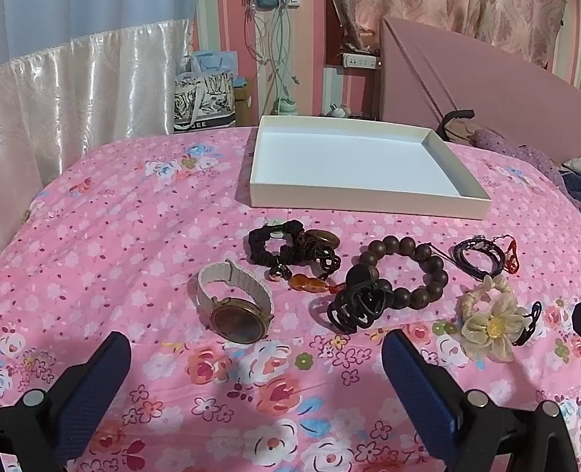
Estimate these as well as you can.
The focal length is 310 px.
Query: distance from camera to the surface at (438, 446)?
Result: 2.5 in
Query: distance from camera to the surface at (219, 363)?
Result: 8.5 in
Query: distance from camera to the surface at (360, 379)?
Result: 8.3 in
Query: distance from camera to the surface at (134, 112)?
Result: 26.1 in
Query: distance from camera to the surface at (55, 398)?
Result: 2.2 in
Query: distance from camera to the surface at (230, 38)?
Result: 42.9 in
